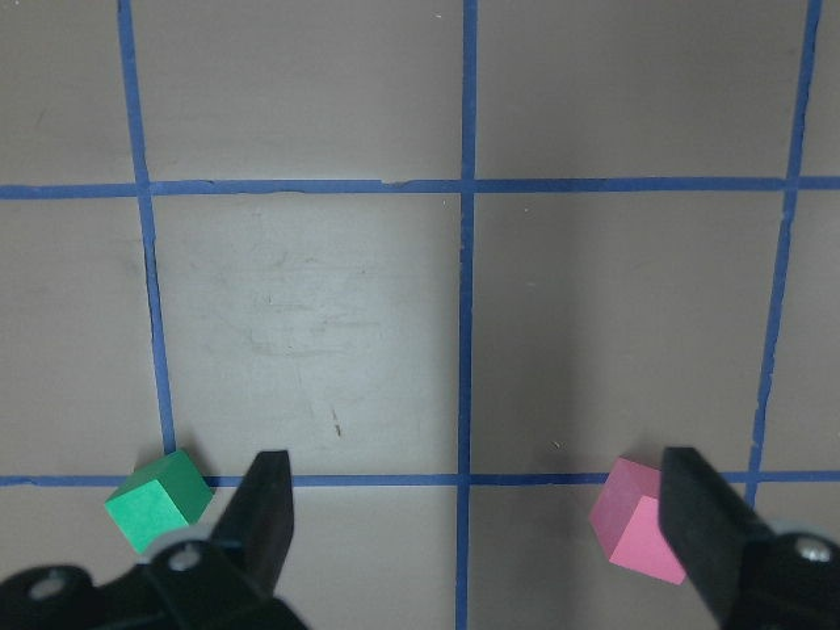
> Which way would a fan aimed from the pink cube at pixel 625,512 at the green cube at pixel 164,498 push the air, right or left as seen by the camera?
left
> Suppose an object were set at the exact midpoint of the pink cube at pixel 625,512 and the green cube at pixel 164,498. Would it show up right of the pink cube at pixel 625,512 in the image?
no
